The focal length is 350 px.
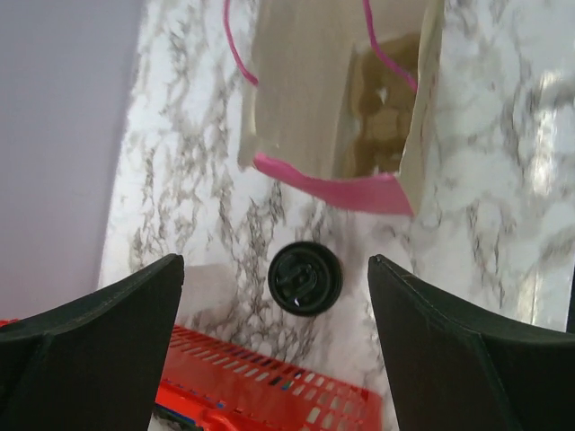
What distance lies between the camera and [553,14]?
16.48 inches

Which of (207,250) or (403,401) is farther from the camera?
(207,250)

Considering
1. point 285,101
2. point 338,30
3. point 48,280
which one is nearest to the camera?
point 285,101

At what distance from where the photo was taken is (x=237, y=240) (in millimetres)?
550

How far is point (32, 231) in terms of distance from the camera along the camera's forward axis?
0.535m

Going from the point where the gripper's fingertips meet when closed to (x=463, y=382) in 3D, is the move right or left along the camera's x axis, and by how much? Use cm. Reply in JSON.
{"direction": "right", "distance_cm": 4.1}

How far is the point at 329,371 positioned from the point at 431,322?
0.441 meters

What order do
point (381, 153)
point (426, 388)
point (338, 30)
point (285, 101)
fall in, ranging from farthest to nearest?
point (381, 153) > point (338, 30) > point (285, 101) > point (426, 388)

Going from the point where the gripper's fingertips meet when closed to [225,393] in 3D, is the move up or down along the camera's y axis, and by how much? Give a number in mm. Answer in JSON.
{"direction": "down", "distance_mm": 158}

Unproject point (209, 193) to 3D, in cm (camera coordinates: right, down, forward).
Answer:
(-13.1, -4.3, 57.5)

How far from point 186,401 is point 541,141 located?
475 mm

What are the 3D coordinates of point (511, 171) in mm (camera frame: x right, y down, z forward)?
(269, -59, 423)

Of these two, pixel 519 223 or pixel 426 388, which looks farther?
pixel 519 223

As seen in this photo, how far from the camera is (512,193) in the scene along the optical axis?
0.421m

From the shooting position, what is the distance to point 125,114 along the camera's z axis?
653 millimetres

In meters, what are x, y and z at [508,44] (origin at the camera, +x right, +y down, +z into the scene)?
(0.273, -0.219, 0.433)

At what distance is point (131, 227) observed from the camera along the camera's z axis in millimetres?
629

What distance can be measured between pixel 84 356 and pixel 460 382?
0.081m

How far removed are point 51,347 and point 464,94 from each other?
502 mm

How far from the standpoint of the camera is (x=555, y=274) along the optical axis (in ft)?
1.313

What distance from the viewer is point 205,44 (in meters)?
0.600

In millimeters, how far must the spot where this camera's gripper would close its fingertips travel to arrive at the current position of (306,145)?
248

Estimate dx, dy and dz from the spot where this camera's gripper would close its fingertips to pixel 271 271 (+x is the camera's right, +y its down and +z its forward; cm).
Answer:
(-1.5, 4.3, 27.0)

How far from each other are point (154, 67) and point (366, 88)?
1.322 feet

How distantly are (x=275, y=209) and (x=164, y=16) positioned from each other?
42.5 centimetres

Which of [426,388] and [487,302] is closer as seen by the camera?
[426,388]

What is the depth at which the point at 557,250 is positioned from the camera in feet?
1.316
